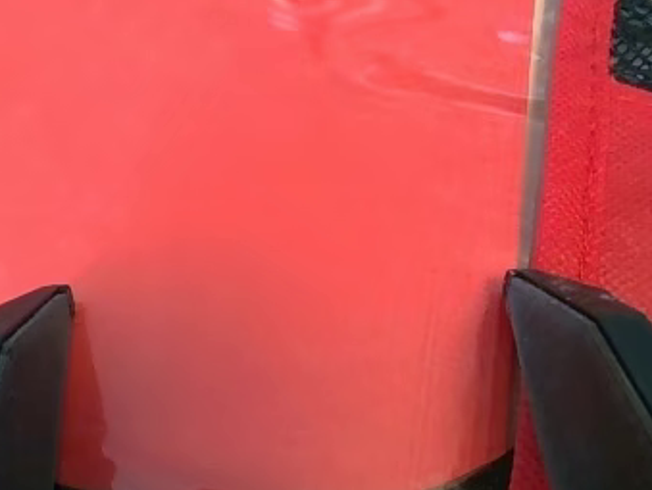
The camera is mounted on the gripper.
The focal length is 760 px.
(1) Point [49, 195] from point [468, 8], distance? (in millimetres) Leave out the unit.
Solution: 95
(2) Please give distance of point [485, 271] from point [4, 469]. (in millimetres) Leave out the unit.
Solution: 86
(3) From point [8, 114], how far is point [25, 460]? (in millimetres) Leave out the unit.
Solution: 72
